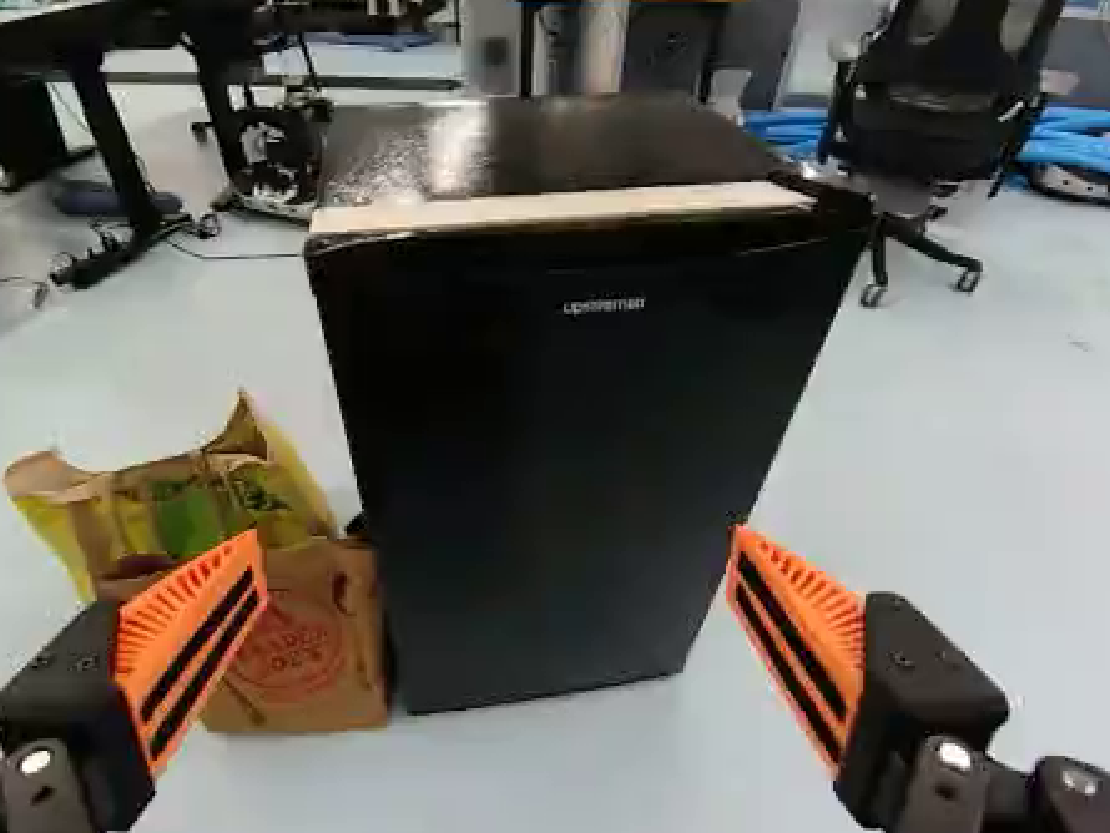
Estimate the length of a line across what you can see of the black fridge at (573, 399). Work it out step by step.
Actual size ≈ 44.6 cm
Edge pixels: (341, 412), (804, 388)
Size in the image = √((804 − 341)² + (412 − 388)²) = 464 px
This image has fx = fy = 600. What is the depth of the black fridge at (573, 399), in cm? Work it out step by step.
Distance = focal length × actual size ÷ size in the image = 600 × 44.6 ÷ 464 = 57.7 cm
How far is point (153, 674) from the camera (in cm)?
12.6
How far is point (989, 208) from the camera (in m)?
2.45
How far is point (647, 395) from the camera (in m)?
0.56
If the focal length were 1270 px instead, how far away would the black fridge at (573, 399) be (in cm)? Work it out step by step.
Distance = focal length × actual size ÷ size in the image = 1270 × 44.6 ÷ 464 = 122.1 cm
